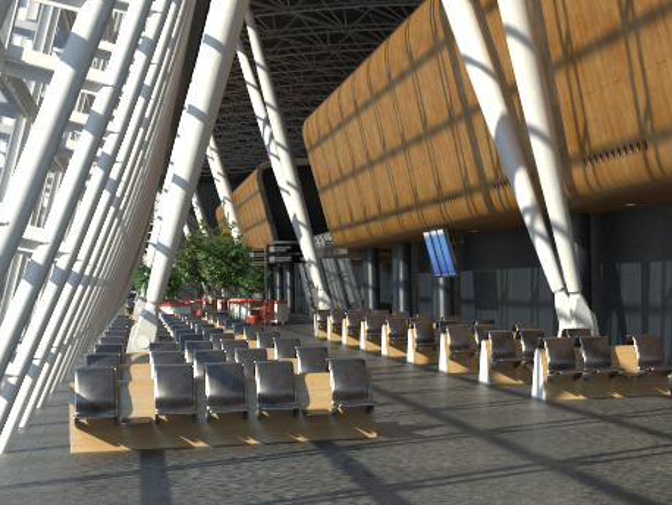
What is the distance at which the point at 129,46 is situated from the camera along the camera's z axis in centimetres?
888

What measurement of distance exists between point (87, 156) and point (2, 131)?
163cm

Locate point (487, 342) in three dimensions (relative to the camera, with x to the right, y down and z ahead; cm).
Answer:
(250, 149, 2116)

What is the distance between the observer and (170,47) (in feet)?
55.8

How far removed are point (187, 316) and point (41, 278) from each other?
29.5 meters

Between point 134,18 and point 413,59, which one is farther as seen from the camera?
point 413,59

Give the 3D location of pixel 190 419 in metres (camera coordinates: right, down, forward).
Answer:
(-1.56, 1.80, 14.10)

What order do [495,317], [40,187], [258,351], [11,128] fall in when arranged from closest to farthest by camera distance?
[40,187] < [11,128] < [258,351] < [495,317]

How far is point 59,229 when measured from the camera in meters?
8.78

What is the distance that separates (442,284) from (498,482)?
27.2 metres

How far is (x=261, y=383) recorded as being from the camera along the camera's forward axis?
46.6ft

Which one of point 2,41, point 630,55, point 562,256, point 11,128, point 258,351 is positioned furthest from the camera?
point 562,256

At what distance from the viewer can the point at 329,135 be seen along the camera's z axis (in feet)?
149

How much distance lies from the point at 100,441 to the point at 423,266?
29.9 m

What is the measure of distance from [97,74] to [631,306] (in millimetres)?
17523

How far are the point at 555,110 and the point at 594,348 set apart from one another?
5.75 m

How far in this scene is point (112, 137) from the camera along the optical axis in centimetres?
1152

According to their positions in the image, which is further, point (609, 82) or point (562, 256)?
point (562, 256)

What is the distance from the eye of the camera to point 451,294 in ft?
125

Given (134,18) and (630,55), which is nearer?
(134,18)

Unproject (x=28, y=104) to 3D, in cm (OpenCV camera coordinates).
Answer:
(-245, -118, 1077)

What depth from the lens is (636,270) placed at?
80.1 ft

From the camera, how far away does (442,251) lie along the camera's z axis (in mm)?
34072
